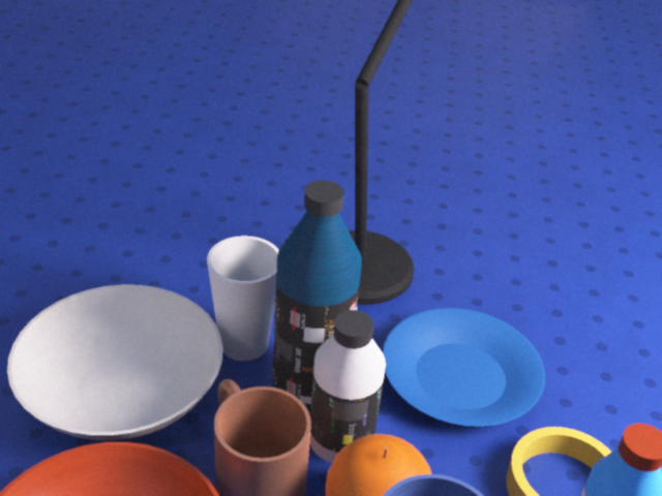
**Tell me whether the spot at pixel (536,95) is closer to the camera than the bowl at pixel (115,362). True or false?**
false

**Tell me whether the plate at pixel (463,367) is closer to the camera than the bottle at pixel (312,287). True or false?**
false

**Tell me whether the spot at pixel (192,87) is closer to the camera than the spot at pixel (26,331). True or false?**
false

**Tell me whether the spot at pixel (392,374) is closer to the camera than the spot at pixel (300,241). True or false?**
false

